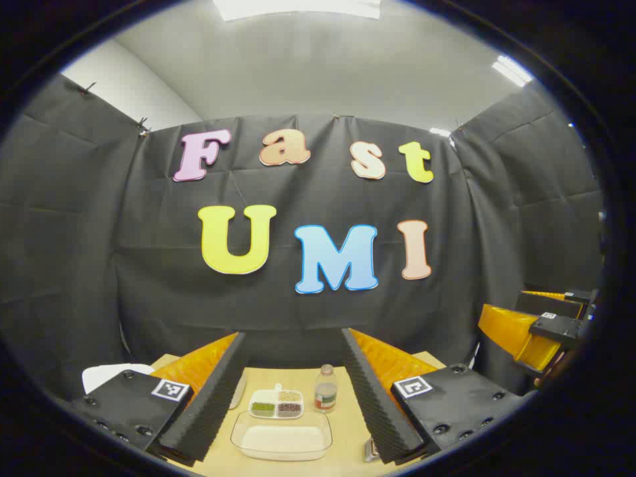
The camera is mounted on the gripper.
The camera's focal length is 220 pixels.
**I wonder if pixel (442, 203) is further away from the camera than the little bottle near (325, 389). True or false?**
True.

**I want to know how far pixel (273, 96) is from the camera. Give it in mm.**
About 1858mm.

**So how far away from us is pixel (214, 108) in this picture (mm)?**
About 1925mm.

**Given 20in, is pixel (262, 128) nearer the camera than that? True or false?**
False.

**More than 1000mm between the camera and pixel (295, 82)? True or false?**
True.

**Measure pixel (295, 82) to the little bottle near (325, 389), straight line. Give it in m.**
About 2.665m.

